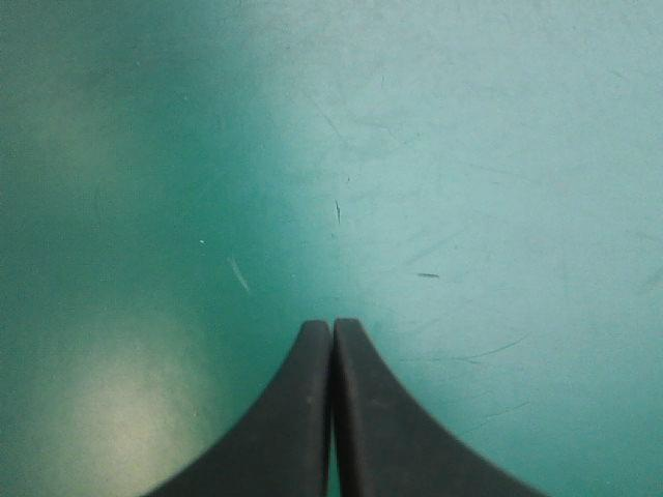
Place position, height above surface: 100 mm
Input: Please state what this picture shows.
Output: The picture shows a pair of dark gripper fingers in front of a scratched teal-green surface with no separate objects resting on it.
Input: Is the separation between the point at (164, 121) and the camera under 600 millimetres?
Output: Yes
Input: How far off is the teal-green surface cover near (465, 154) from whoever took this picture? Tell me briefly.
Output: The depth is 248 millimetres.
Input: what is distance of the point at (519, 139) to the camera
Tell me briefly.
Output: Roughly 248 millimetres.
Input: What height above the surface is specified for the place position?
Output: 100 mm
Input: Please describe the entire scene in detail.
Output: A smooth teal-green surface fills the view, marked by scattered scratches, scuffs and small specks. Two dark, tapering gripper fingers extend upward from the bottom edge, with their tips close together. The surface looks paler towards the upper right, and a soft bright reflection appears at the lower left.
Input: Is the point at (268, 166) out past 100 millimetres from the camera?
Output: Yes
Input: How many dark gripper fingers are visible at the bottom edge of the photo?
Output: Two
